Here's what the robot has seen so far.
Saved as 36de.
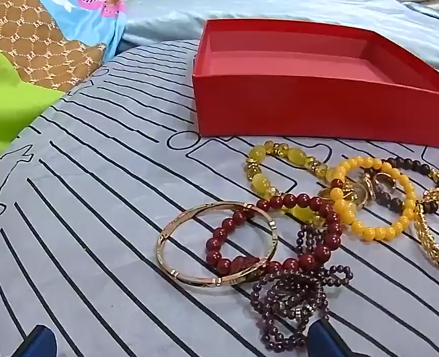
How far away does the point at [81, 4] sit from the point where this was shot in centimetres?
54.3 centimeters.

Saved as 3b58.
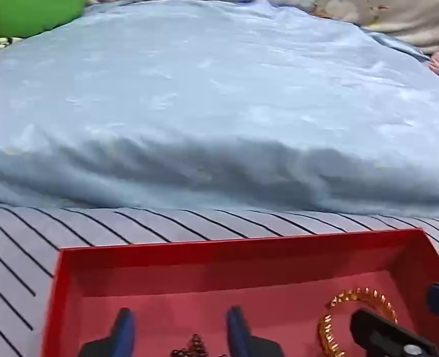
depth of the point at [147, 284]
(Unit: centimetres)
17.6 centimeters.

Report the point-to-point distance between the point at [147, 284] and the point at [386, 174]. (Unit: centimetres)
25.9 centimeters.

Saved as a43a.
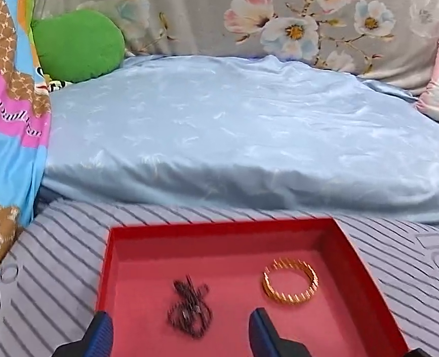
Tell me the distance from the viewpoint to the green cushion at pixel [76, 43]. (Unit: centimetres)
86.3 centimeters.

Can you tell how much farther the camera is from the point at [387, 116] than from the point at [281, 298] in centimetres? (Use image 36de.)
8.7 centimeters.

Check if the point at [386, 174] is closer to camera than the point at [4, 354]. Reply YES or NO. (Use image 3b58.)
NO.

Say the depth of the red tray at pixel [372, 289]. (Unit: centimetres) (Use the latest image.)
24.7 centimeters.

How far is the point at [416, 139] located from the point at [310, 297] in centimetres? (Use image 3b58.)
28.7 centimeters.

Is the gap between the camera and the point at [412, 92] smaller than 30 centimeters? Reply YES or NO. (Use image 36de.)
YES.

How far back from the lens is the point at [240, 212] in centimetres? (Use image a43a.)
40.9 centimeters.

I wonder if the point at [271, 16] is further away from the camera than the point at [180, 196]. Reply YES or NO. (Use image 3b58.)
YES.

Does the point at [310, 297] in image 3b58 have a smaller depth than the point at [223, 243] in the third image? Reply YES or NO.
YES.

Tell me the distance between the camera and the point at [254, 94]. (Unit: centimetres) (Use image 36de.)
21.1 centimeters.

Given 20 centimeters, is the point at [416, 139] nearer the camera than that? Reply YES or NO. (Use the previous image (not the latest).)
NO.

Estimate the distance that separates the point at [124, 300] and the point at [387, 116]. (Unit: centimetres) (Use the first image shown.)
22.0 centimeters.

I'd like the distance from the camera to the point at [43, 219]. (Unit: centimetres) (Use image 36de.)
17.6 centimeters.

